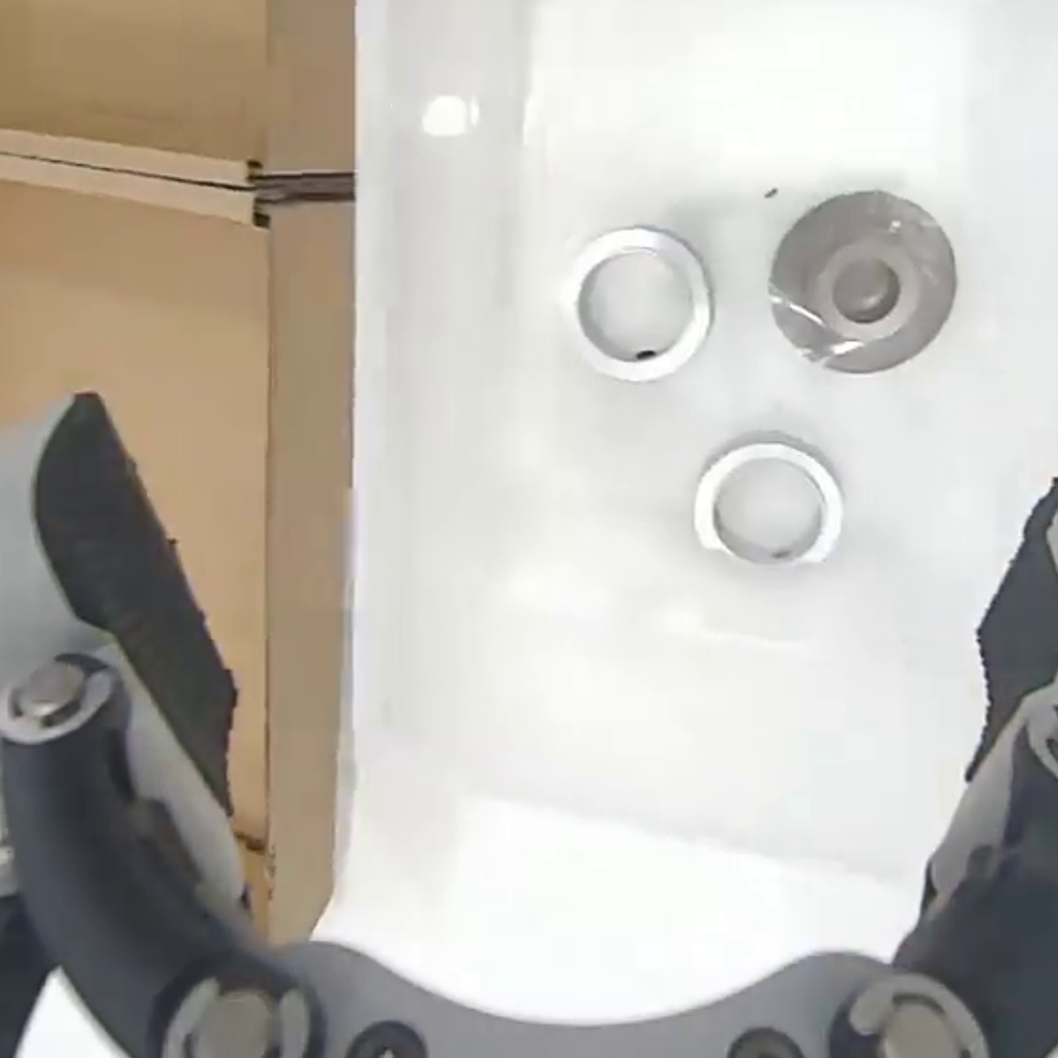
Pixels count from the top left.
Input: Estimate the flanged hub seen at (864, 285)'s real width, not how big it looks in the image.
Output: 2 inches
